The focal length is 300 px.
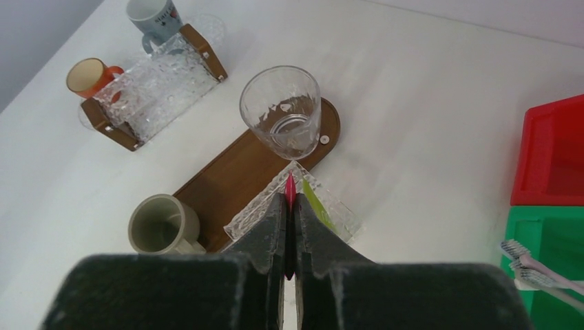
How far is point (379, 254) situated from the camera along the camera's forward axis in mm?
334

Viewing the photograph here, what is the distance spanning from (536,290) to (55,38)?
89.9 cm

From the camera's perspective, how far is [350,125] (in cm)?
40.3

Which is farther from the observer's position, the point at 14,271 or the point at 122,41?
the point at 122,41

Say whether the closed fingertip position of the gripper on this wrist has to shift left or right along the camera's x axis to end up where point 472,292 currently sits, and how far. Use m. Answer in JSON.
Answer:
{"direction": "right", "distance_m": 0.021}

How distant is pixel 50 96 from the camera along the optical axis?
1.775 ft

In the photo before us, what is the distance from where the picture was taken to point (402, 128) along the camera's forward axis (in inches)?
15.24

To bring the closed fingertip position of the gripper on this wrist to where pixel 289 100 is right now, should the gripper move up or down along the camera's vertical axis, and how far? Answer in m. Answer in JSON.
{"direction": "up", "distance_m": 0.093}

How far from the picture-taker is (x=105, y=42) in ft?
1.869

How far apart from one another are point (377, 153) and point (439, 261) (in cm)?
14.3

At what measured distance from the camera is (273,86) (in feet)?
1.082

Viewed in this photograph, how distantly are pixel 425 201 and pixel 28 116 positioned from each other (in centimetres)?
67.5

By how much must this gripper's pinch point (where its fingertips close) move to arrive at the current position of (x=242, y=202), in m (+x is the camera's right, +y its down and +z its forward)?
(-0.061, 0.029, 0.213)

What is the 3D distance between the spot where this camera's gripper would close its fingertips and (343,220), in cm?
21.2

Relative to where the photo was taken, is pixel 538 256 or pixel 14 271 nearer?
pixel 538 256

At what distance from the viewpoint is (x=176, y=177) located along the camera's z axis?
423mm

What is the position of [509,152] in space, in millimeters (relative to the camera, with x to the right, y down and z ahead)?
(256, -14, 349)

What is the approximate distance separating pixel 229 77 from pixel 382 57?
0.238 meters

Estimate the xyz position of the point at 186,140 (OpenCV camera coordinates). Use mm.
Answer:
(-162, -37, 445)

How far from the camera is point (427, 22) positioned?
1.458 feet

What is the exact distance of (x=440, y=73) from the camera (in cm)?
40.7

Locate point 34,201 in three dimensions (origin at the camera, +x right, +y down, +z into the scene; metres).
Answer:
(-0.406, 0.057, 0.457)

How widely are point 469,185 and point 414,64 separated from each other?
18.8 centimetres

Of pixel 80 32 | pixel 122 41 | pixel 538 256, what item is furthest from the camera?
pixel 80 32

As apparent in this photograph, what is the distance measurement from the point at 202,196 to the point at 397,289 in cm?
36.7

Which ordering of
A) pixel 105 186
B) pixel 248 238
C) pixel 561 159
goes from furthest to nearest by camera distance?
pixel 105 186, pixel 561 159, pixel 248 238

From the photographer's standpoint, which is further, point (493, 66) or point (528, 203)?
point (493, 66)
